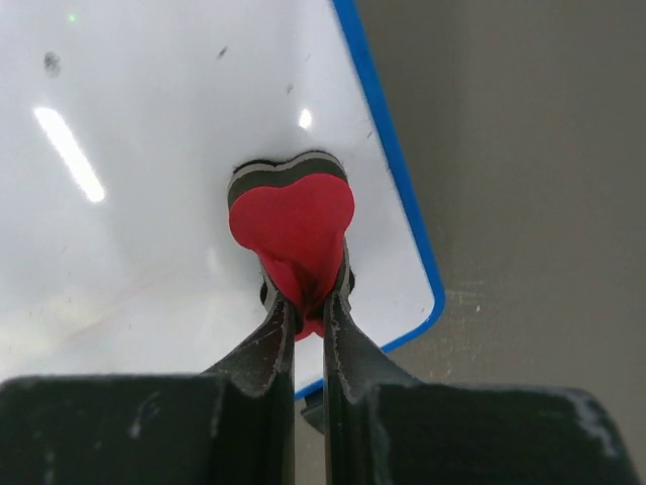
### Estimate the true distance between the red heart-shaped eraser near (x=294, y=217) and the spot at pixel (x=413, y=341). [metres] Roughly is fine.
About 0.14 metres

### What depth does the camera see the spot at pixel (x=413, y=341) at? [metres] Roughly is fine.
About 0.23 metres

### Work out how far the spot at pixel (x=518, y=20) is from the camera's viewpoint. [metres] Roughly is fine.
About 0.21 metres

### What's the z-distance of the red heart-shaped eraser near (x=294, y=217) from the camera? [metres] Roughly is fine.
About 0.12 metres

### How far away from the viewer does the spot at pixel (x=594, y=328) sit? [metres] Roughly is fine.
About 0.22 metres

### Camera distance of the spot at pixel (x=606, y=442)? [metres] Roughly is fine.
About 0.03 metres

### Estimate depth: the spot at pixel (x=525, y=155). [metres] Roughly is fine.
About 0.22 metres

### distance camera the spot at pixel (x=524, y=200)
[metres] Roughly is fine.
About 0.22 metres

